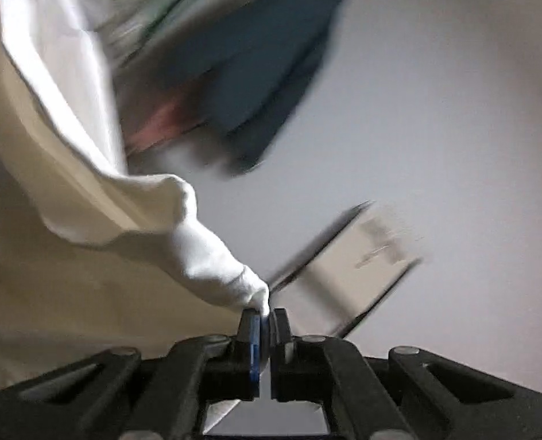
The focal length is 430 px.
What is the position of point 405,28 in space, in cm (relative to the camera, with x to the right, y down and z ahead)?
(60.1, -85.4, 171.3)

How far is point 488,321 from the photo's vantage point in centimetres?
181.9

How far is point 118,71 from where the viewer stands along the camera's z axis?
130.8 centimetres

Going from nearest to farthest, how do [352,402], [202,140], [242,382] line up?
1. [352,402]
2. [242,382]
3. [202,140]

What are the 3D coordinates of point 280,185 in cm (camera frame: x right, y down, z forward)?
(4.0, -14.4, 179.8)

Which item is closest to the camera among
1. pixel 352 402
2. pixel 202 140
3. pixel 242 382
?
pixel 352 402

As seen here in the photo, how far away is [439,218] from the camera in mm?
1803

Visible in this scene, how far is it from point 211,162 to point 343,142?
56.6 centimetres

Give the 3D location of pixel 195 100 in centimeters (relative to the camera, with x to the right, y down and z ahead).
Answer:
(-24.2, -38.5, 132.6)

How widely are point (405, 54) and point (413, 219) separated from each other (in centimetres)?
73.0

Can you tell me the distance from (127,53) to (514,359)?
216.2 cm

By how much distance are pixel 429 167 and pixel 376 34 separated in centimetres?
62.9

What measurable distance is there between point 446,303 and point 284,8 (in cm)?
141.5

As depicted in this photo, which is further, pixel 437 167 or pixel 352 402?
pixel 437 167

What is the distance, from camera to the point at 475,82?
5.749 ft

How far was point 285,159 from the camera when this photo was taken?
1784mm

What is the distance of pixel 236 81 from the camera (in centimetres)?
134.0

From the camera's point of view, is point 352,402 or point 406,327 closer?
point 352,402

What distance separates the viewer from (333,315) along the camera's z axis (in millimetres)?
1842

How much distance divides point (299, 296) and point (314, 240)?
0.821 ft

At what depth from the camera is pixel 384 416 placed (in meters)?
0.06

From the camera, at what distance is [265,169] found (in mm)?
1786
